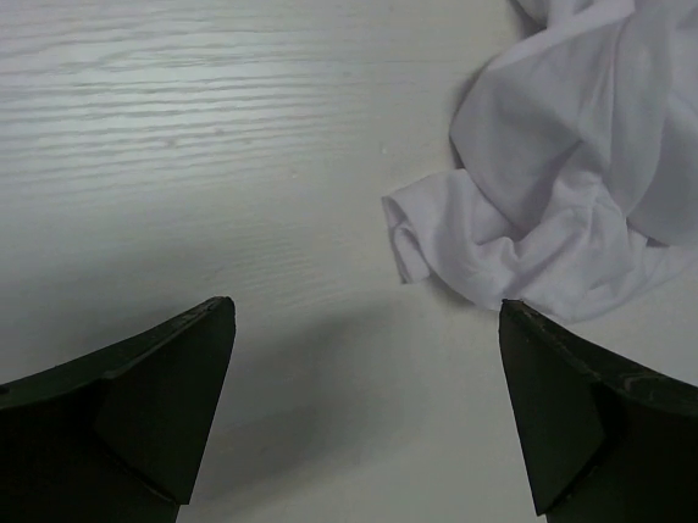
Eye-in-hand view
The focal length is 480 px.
Centering the tool tip on the cloth at (619, 134) calls for a sideways translation of 9.9 cm to the right.
The cloth at (619, 134) sits 18.8 cm from the camera.
